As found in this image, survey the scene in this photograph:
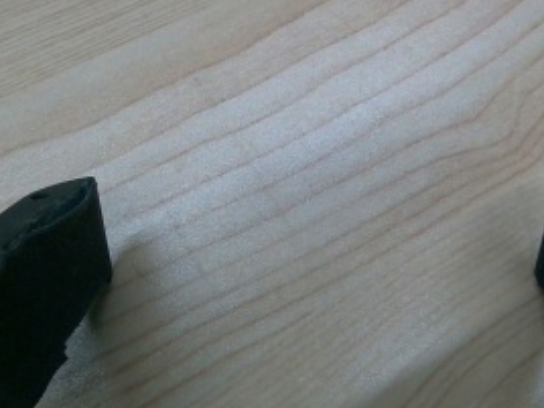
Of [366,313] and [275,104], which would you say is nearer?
[366,313]

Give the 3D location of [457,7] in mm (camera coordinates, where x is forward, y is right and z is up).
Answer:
(124, 53, 57)

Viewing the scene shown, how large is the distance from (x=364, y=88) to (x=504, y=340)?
0.068 m

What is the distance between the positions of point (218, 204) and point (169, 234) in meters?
0.013

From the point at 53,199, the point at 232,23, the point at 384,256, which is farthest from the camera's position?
the point at 232,23

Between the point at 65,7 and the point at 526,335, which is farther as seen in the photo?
the point at 65,7

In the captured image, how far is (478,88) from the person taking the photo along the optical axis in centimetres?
11.3

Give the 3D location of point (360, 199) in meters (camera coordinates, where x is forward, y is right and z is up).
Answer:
(0.102, 0.021, 0.001)

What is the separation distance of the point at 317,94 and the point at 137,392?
0.262 ft

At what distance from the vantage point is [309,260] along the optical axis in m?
0.097

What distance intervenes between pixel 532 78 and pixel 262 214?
3.18 inches

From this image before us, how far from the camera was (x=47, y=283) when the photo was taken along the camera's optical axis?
68 mm

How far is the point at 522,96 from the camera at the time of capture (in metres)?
0.111

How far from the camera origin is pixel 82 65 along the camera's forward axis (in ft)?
0.388

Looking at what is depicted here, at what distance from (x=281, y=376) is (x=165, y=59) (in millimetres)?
84

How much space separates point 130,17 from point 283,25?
0.139 feet

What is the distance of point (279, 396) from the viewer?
8.6 centimetres

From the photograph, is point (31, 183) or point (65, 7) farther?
point (65, 7)

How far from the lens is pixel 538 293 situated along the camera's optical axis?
92mm

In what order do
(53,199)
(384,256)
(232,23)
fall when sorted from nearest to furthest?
(53,199)
(384,256)
(232,23)

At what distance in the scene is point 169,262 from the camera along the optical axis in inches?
3.83

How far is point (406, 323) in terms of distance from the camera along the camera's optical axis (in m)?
0.091

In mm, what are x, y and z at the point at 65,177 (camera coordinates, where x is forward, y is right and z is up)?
(106, -48, 6)
